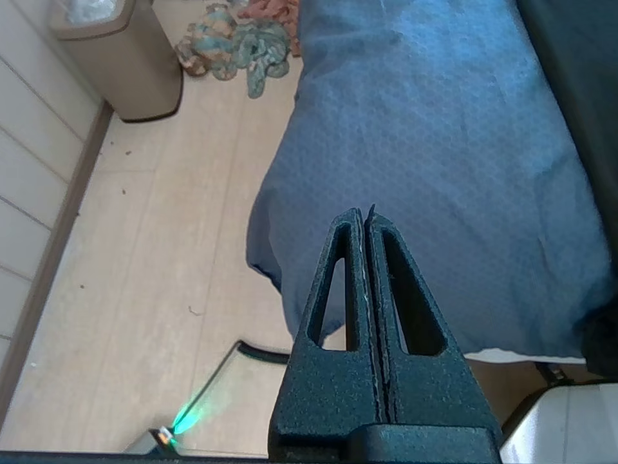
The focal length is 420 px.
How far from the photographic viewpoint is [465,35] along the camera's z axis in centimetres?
33.1

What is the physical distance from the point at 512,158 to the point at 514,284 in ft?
0.363

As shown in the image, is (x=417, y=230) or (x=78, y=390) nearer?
(x=417, y=230)

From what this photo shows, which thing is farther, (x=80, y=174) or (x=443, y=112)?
(x=80, y=174)

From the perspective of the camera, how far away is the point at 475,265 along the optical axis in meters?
0.325

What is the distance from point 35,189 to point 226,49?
24.58 inches

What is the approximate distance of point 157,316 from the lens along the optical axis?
925mm

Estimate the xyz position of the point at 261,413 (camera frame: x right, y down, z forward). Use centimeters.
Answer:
(-9.2, 35.2, 80.7)

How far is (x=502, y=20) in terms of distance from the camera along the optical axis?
13.35 inches

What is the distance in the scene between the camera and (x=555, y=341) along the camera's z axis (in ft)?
1.384

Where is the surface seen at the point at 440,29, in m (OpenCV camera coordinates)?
(0.107, -0.163, 0.334)

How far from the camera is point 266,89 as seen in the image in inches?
45.31

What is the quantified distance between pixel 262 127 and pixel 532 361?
2.629ft

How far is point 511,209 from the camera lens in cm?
30.2

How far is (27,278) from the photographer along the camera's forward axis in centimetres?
94.0

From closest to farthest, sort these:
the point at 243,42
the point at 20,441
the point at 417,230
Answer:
the point at 417,230 < the point at 20,441 < the point at 243,42

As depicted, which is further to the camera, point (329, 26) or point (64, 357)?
point (64, 357)

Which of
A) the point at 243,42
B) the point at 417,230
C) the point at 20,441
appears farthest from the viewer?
the point at 243,42

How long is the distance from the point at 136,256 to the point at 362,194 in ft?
2.700

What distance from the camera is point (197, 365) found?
0.867m

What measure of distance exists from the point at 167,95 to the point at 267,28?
0.347 meters

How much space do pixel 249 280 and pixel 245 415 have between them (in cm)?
27.5

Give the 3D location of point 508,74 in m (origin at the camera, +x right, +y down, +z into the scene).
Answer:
(0.155, -0.122, 0.317)
